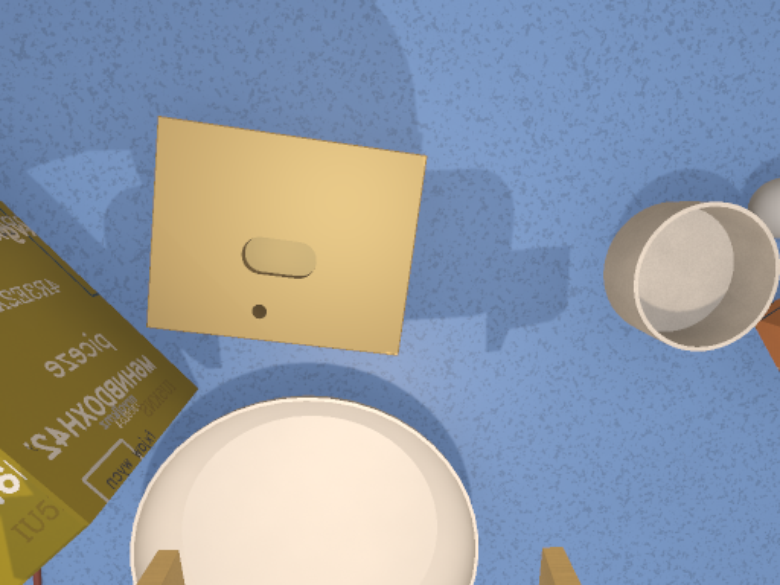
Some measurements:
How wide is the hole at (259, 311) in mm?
5 millimeters

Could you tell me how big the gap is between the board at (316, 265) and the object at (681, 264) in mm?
81 millimeters

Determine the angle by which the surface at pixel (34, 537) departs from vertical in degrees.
90 degrees

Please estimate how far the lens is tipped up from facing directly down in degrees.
12 degrees

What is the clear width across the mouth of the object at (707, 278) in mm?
53 millimeters

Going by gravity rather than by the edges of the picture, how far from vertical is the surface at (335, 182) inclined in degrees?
90 degrees

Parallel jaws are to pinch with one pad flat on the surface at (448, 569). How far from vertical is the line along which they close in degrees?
41 degrees

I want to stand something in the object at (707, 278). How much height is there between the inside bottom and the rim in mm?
21 millimeters

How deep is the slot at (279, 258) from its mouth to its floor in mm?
6 millimeters

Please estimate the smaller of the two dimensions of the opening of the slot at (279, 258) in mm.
13 millimeters

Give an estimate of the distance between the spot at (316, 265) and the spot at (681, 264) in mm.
148 millimeters

